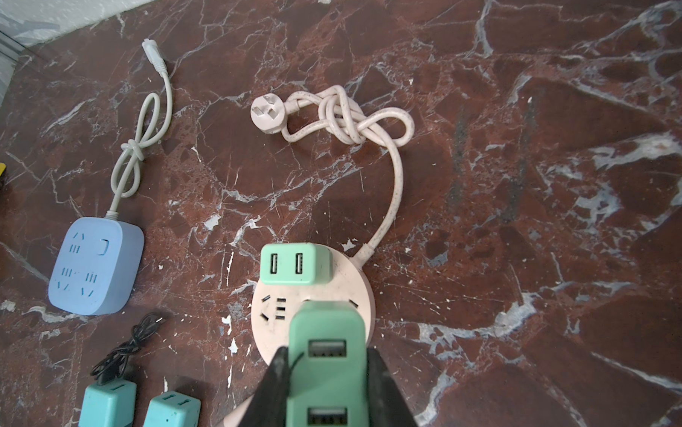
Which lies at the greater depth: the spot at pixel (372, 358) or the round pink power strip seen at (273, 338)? I think the round pink power strip seen at (273, 338).
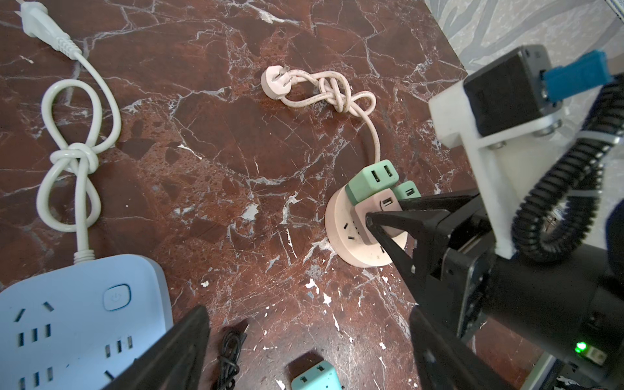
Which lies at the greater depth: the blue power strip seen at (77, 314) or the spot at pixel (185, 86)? I think the spot at pixel (185, 86).
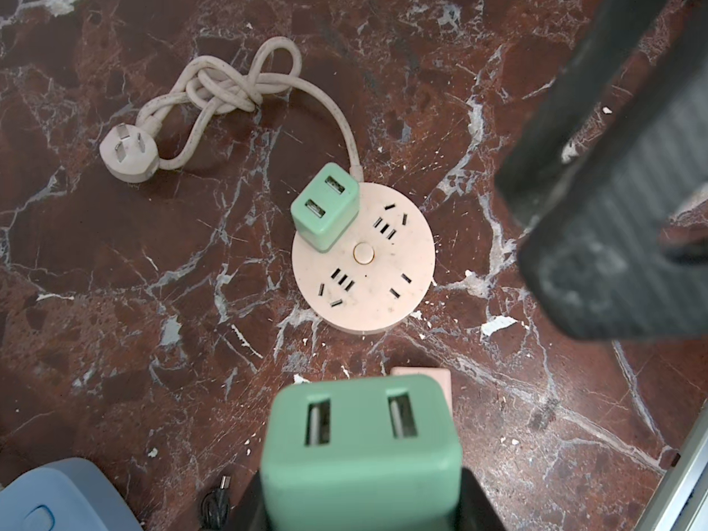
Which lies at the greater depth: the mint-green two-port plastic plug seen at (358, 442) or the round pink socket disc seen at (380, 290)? I think the round pink socket disc.
